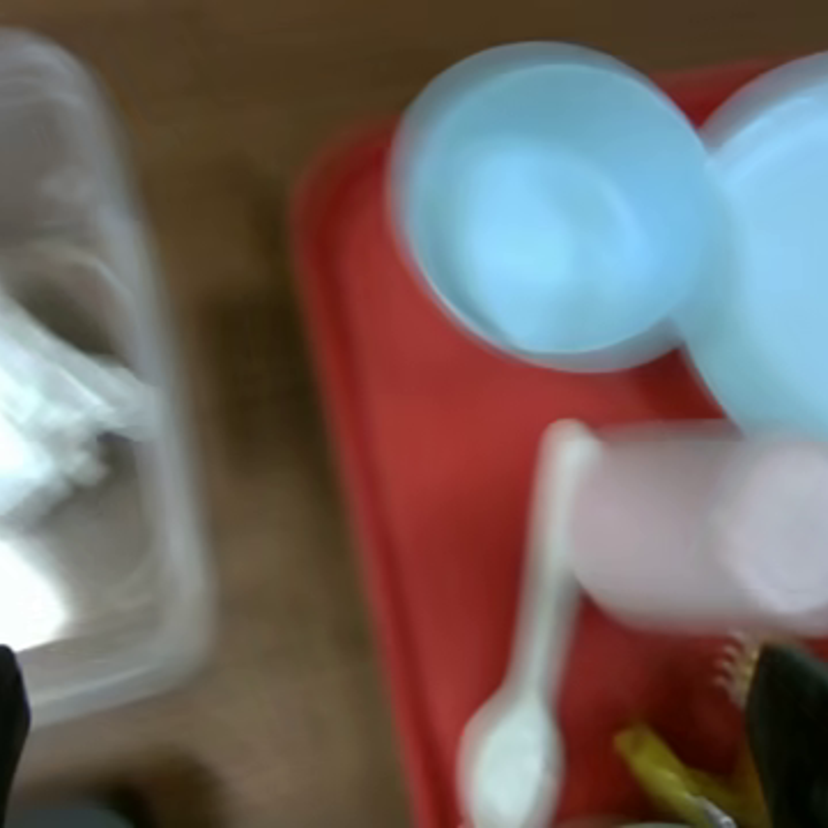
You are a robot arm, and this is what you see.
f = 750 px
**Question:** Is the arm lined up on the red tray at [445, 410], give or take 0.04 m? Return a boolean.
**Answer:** False

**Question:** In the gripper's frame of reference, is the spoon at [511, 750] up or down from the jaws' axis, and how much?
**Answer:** Down: 0.164 m.

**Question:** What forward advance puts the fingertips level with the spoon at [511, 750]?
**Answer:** Approx. 0.125 m.

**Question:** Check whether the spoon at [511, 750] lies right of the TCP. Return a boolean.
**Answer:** True

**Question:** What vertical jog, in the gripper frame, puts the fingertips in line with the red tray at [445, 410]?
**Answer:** Down: 0.059 m.

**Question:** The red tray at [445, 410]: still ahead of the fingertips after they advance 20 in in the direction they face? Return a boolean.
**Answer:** False

